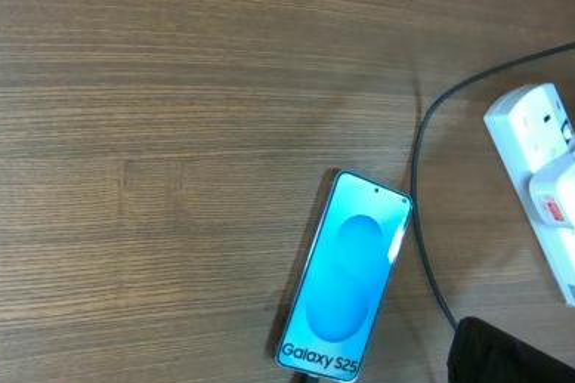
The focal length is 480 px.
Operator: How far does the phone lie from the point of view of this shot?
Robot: Around 0.351 metres.
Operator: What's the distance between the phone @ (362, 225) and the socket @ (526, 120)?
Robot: roughly 0.160 metres
